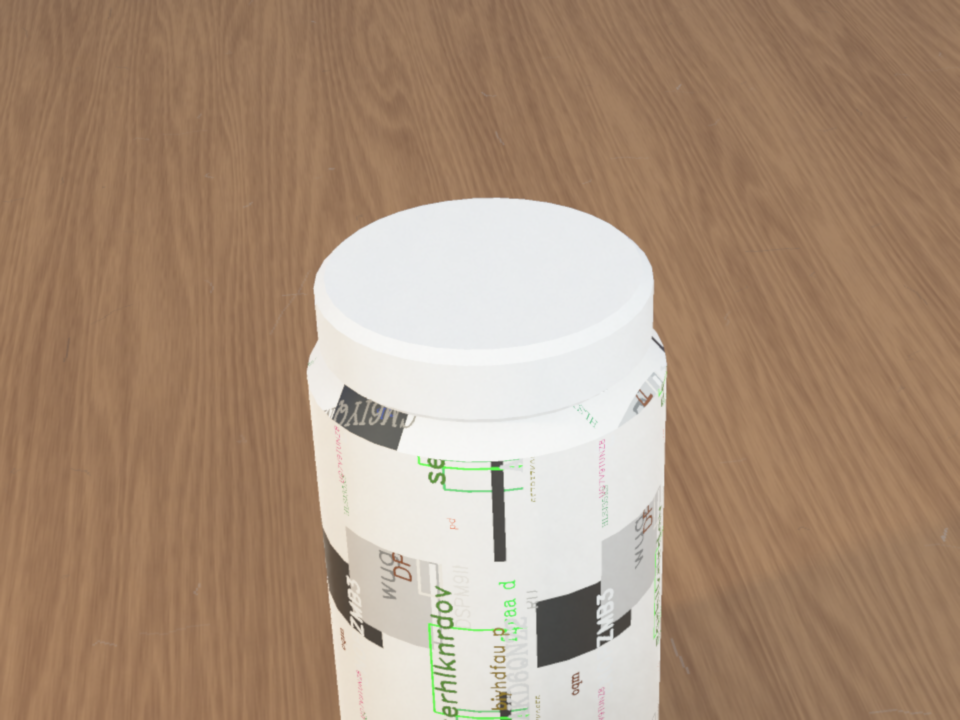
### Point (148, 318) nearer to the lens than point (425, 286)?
Nope

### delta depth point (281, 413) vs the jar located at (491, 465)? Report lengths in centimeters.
It's 21.6 centimeters farther away.

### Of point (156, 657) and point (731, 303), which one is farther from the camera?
I think point (731, 303).

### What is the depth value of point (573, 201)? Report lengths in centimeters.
64.7 centimeters or so.

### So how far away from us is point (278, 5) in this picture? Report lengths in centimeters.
Roughly 83.3 centimeters.

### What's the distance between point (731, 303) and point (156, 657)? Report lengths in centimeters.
My estimate is 23.1 centimeters.

